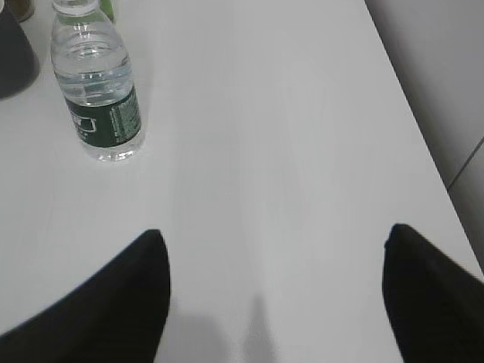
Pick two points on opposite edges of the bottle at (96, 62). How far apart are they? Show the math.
True size: about 5.5 cm
Edges: (57, 78), (126, 52)
Apparent size = sqrt((126 - 57)^2 + (78 - 52)^2) = 74 px
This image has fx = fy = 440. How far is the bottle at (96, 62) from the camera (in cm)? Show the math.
Distance from the camera = focal length * true size / apparent size = 440 * 5.5 / 74 = 32.7 cm
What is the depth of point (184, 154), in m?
0.434
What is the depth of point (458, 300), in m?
0.082
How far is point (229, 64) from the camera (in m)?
0.523
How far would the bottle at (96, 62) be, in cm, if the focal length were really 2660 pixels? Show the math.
Distance from the camera = focal length * true size / apparent size = 2660 * 5.5 / 74 = 197.7 cm
